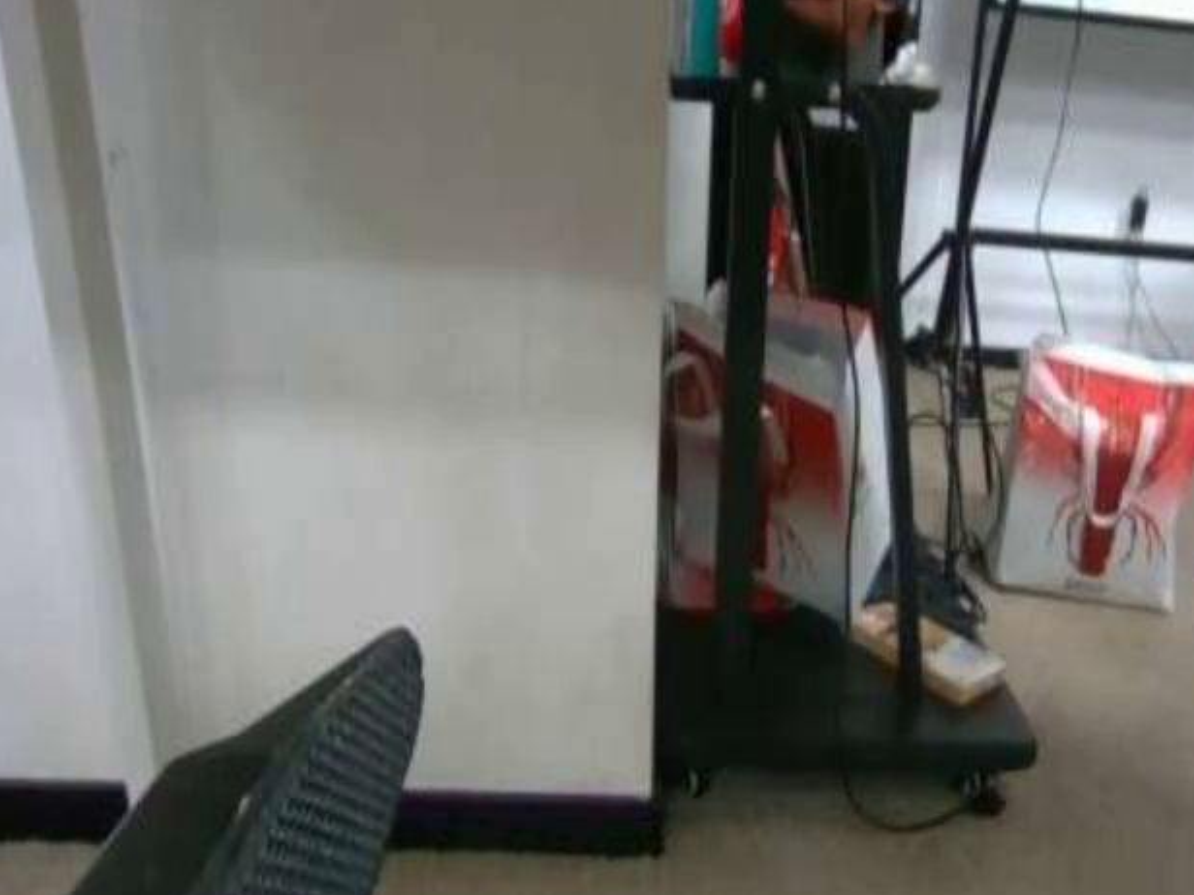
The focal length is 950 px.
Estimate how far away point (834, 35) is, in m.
0.884
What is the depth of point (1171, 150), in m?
2.852
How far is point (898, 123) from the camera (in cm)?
92.3
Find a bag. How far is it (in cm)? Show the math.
Pixel: (1105, 444)
Edges: (1004, 456), (1187, 488)
Size in the image = √((1187 − 1004)² + (488 − 456)²) = 186 px
True size ≈ 27.5 cm
Depth = focal length × true size ÷ size in the image = 950 × 27.5 ÷ 186 = 140.5 cm
